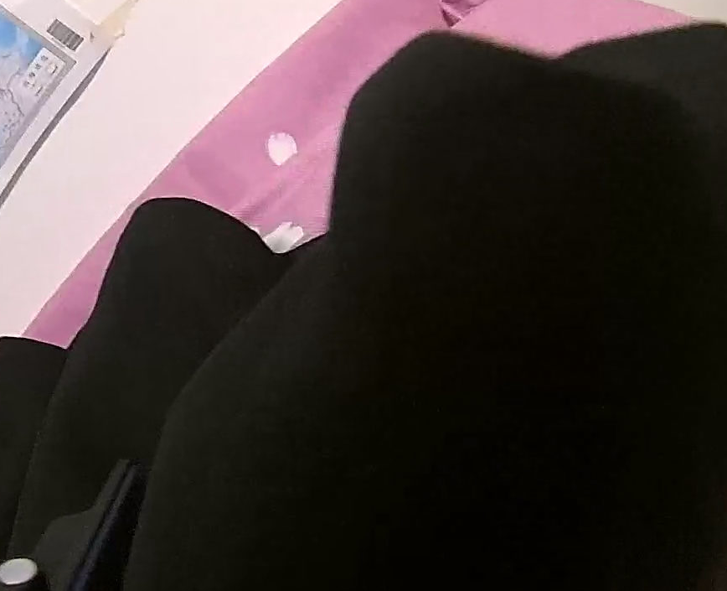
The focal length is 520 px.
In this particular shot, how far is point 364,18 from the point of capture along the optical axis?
0.345 m

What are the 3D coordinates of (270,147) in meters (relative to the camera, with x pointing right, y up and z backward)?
(-0.067, 0.112, -0.377)

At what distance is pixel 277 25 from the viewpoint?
35.0 cm

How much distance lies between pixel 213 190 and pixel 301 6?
0.162 metres

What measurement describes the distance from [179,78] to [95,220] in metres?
0.144

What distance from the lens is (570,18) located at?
0.205 metres

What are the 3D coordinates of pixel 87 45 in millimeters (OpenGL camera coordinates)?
(-196, 196, -318)

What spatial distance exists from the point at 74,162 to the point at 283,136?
17.3 cm

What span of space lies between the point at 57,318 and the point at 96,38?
0.259m

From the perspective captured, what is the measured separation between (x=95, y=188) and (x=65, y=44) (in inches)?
4.98

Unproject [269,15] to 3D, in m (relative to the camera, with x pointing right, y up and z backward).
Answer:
(-0.060, 0.211, -0.344)

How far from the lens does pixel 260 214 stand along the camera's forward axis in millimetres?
301

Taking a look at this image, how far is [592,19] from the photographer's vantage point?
0.193 m

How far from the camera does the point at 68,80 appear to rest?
32.8 cm

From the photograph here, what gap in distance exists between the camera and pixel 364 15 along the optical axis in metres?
0.344

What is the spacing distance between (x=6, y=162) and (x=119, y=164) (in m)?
0.101

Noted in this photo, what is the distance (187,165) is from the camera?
0.378 meters

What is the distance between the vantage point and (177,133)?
1.240 ft
